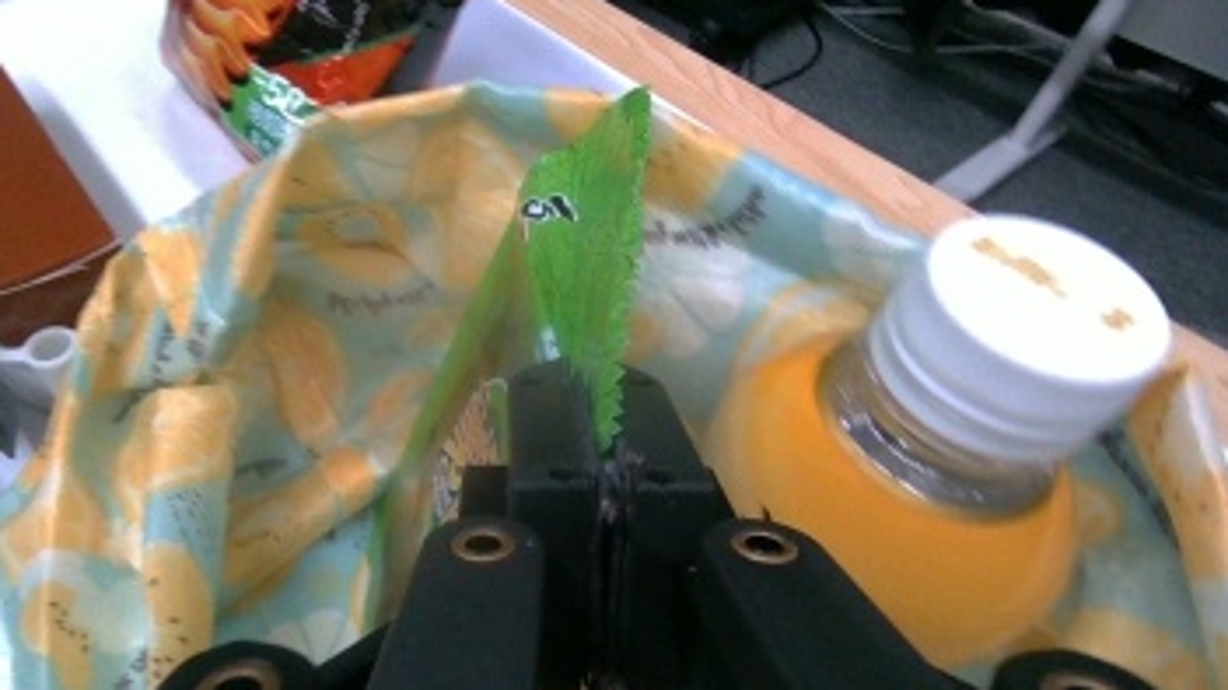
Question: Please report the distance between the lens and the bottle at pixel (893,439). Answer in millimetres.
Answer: about 107mm

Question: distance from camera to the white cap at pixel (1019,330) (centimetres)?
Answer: about 9.1cm

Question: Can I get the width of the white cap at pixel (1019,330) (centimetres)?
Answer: about 2.9cm

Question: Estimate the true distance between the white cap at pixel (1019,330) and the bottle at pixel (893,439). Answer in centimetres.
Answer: about 2.2cm

